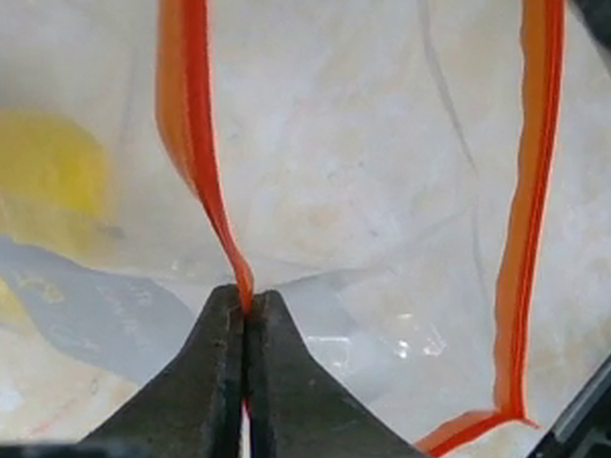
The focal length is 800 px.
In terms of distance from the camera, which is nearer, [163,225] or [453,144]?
[163,225]

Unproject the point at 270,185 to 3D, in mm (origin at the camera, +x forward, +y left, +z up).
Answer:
(416, 19, 23)

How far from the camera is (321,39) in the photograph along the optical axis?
43.1cm

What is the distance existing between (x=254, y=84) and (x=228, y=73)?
16 millimetres

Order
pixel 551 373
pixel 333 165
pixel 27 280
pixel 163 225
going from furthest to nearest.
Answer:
pixel 551 373 → pixel 333 165 → pixel 163 225 → pixel 27 280

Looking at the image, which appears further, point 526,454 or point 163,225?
point 526,454

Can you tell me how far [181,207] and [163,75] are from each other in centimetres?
6.6

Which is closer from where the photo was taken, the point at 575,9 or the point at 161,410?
the point at 161,410

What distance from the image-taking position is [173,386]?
3.81 inches

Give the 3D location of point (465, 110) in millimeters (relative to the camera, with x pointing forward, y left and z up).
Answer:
(481, -95, 71)

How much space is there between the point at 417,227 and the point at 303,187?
3.06 inches

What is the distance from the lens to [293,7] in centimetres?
42.2

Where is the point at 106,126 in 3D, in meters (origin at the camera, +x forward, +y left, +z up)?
(0.372, 0.095, 0.049)

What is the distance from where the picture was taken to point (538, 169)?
509 millimetres

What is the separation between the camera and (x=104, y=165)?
37.1 cm

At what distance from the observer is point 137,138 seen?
38.0cm

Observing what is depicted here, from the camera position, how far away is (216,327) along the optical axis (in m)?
0.122

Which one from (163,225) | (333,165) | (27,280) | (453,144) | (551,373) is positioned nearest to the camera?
(27,280)

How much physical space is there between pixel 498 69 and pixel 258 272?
0.204m

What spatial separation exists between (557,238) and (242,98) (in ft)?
0.765

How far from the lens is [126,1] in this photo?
14.85 inches

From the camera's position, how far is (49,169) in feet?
1.176

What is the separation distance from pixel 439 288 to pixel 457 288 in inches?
0.52
